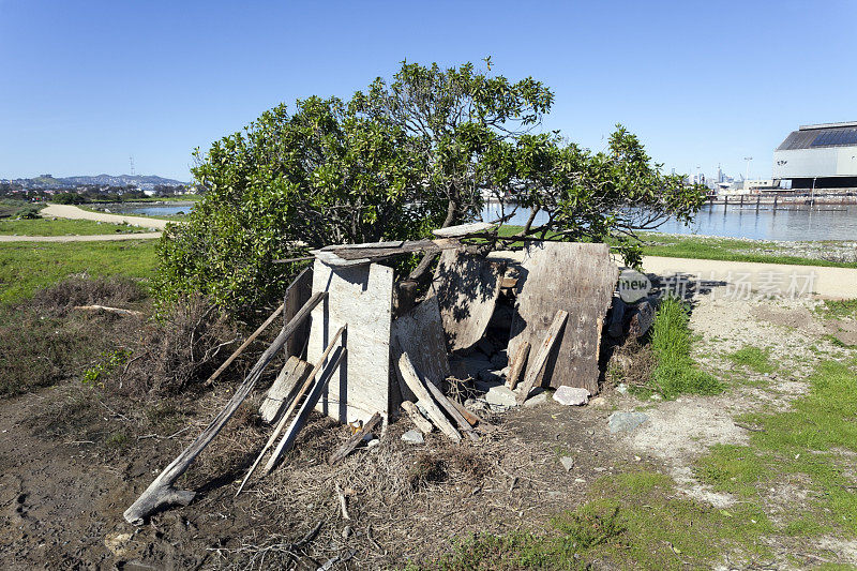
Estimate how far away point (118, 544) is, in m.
4.879
